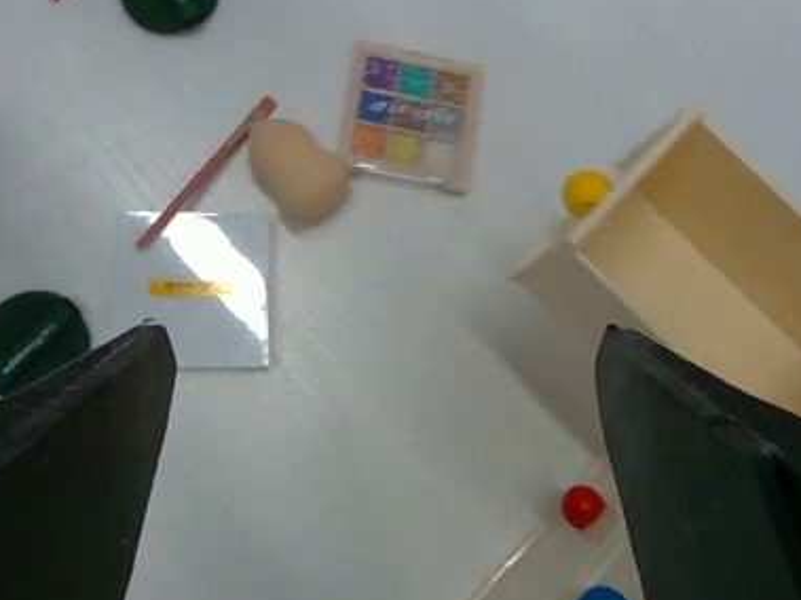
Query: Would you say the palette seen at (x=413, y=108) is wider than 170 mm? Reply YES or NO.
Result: NO
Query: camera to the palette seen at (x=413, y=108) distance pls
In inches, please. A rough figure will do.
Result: 17 in
